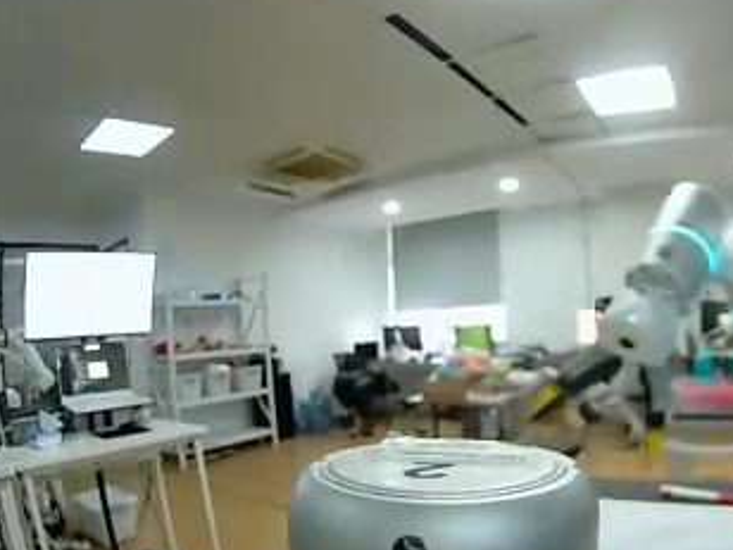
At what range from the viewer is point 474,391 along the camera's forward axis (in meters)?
2.207

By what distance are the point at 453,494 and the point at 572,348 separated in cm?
523.5

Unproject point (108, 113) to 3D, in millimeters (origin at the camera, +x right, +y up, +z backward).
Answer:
(-1782, 1158, -3015)

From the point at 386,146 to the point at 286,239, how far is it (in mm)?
2008

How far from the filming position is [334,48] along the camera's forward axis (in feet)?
8.696

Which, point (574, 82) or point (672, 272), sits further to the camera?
point (574, 82)

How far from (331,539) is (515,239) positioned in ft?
17.915

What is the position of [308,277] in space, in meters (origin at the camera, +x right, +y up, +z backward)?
(-0.676, -0.018, -5.840)

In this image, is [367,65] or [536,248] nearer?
[367,65]

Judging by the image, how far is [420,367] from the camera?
530.4 centimetres

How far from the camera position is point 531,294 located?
5.115 metres

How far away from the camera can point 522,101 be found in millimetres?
3299

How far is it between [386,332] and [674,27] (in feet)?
14.714

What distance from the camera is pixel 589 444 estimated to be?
12.472 ft

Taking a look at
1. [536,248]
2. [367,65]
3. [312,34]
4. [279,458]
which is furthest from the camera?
[536,248]

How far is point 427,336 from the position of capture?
18.722 feet

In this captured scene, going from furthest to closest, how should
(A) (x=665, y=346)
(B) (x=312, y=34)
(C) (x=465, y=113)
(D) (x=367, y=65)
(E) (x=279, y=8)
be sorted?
(C) (x=465, y=113) > (D) (x=367, y=65) > (B) (x=312, y=34) > (E) (x=279, y=8) > (A) (x=665, y=346)

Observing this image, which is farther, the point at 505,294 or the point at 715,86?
the point at 505,294

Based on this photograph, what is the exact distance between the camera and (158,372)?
14.520ft

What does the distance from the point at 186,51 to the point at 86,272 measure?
1.349 meters

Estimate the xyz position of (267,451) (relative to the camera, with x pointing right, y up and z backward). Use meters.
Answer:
(-0.969, -1.612, -4.492)

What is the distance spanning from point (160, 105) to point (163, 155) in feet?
2.952

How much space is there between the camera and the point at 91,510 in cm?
226.6
